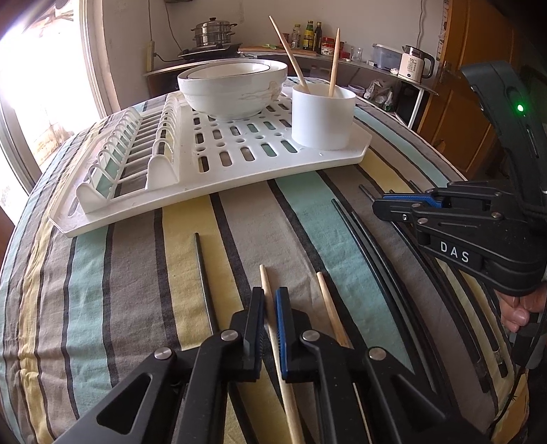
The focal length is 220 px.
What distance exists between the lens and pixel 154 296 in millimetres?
121

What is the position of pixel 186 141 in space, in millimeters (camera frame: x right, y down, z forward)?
(-106, -101, 237)

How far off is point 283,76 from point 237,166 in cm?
15.5

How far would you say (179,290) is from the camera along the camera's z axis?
0.126 meters

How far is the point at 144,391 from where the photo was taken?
1.73 inches

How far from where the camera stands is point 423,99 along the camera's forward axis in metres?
0.981

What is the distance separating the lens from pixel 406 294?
0.128m

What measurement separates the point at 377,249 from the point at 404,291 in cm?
3.9

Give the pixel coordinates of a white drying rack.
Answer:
(204,176)

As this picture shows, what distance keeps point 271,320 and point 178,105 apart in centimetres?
37.2

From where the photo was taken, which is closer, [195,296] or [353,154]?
[195,296]

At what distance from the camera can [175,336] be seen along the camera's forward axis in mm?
106

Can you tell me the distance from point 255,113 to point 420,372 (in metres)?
0.337

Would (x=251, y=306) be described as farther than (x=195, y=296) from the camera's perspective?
No

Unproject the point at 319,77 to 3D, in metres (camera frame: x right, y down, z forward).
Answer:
(0.325, -1.027, 1.235)

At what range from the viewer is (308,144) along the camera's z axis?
8.59 inches

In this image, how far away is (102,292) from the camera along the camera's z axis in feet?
0.385

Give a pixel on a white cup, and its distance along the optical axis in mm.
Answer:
[323, 117], 188 mm

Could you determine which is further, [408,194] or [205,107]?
[205,107]
